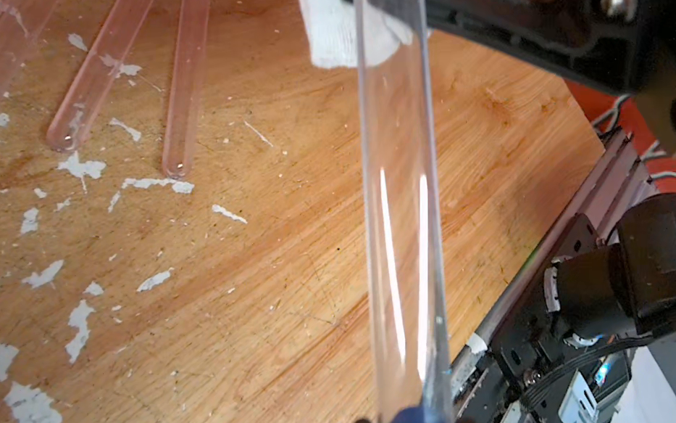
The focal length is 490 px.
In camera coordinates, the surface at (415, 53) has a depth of 3.9 inches.
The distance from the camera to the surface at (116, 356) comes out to 9.0 inches.
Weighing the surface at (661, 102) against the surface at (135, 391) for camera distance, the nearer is the surface at (661, 102).
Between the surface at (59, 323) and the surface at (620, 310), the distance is 13.1 inches.
